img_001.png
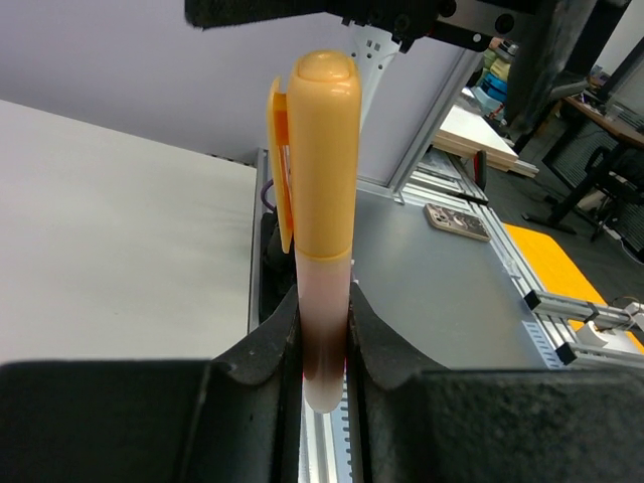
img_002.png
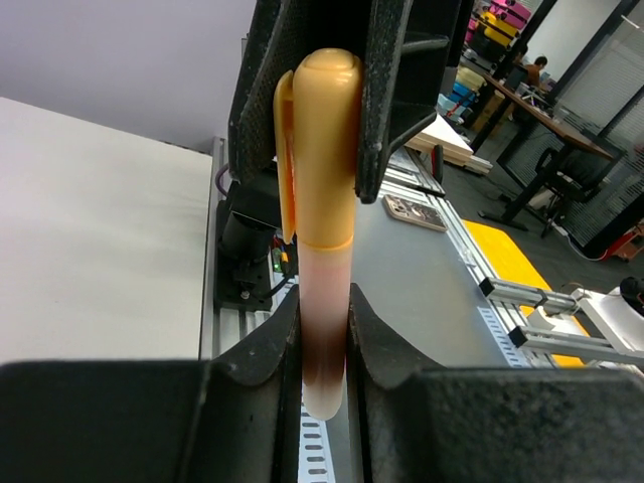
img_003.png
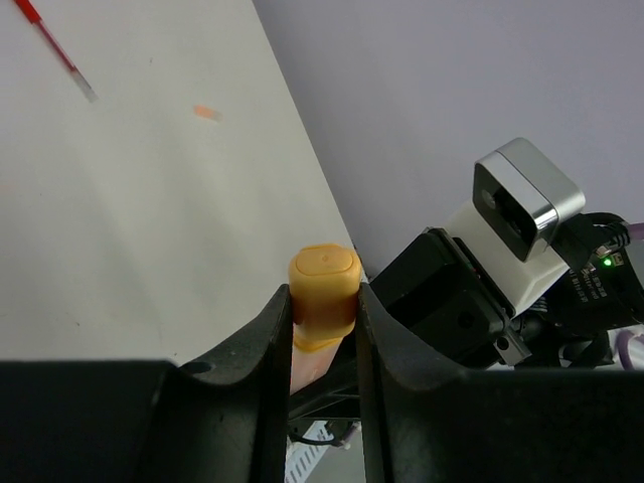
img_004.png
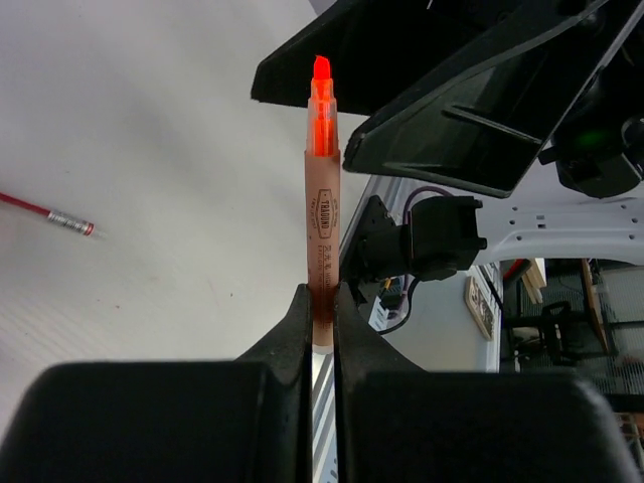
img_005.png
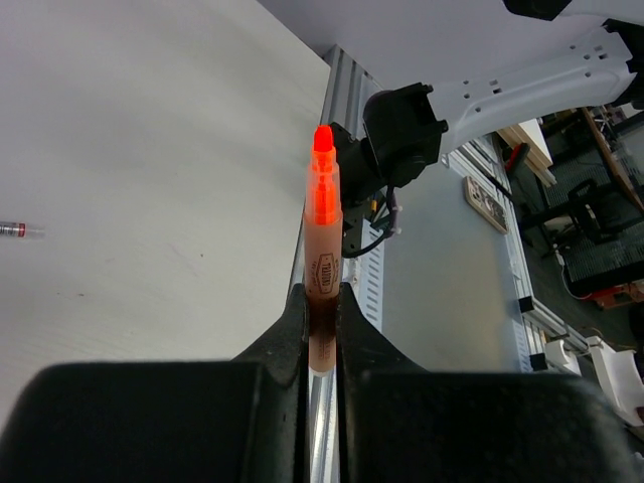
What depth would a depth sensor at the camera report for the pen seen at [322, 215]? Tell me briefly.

4.1 inches or so.

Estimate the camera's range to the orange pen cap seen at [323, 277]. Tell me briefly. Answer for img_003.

Approximately 5.1 inches.

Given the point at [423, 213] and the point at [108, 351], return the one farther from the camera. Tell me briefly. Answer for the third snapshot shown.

The point at [423, 213], I'd say.

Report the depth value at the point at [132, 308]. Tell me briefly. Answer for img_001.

It's about 16.5 inches away.

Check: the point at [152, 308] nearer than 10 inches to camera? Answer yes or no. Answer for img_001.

no

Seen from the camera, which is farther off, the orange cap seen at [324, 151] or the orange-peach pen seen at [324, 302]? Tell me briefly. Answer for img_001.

The more distant is the orange-peach pen.

